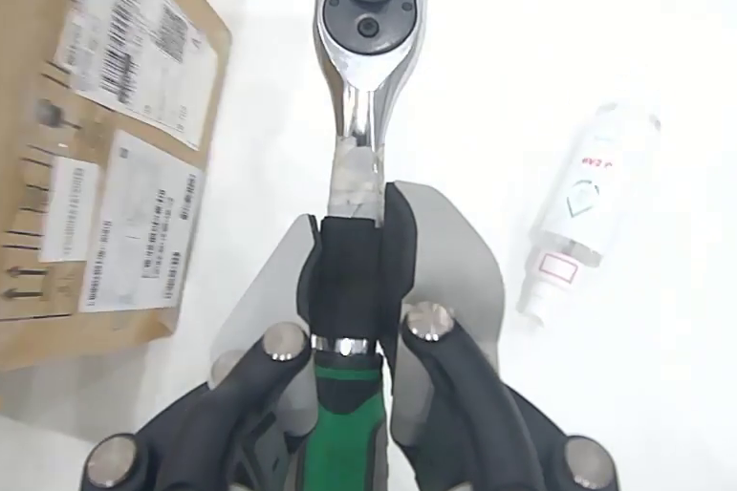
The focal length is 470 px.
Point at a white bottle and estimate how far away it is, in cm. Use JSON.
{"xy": [612, 156], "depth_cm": 27.8}
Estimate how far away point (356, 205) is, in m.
0.124
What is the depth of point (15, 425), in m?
0.348
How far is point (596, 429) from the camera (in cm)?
28.8
